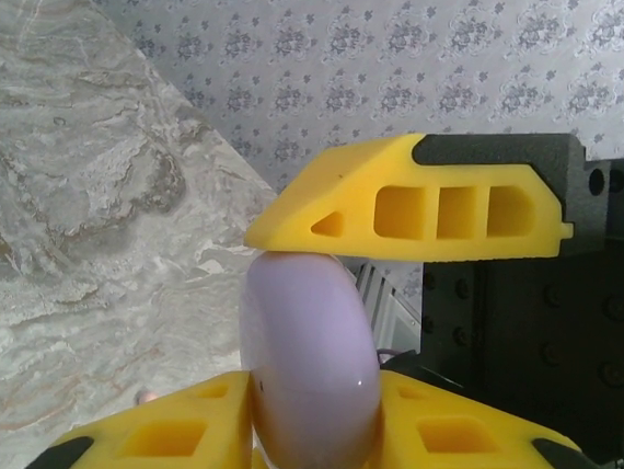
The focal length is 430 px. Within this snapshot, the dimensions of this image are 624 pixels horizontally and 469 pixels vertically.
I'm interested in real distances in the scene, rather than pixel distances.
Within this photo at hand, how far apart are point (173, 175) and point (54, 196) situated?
16.3cm

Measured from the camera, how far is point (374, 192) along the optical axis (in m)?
0.085

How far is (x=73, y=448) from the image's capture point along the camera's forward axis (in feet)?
0.197

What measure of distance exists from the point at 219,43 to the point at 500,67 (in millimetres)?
429

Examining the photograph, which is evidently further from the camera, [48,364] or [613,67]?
[613,67]

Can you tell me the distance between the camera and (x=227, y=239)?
1.845 ft

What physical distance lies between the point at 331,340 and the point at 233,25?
699 mm

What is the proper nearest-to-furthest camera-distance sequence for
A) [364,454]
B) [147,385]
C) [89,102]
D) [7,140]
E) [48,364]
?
[364,454], [48,364], [147,385], [7,140], [89,102]

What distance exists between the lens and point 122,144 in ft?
1.704

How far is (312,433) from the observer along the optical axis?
0.236 ft

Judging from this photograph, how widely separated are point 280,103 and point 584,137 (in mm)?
457

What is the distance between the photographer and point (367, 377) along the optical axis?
0.245 feet

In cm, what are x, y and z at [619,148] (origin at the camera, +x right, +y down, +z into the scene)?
(43.5, -12.2, 60.9)

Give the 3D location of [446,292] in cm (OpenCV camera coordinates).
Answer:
(4.6, 2.0, 14.7)

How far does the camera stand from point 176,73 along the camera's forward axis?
2.394 feet

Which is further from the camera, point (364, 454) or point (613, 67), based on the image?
point (613, 67)

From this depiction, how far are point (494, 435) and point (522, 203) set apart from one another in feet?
0.161

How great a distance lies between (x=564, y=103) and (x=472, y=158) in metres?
0.630

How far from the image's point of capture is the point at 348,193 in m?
0.084

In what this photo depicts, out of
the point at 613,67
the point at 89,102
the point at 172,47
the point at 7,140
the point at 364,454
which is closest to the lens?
the point at 364,454

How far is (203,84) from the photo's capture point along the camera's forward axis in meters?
0.727

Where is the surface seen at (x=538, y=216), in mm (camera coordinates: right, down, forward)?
(47, -4, 90)

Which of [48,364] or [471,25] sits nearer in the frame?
[48,364]
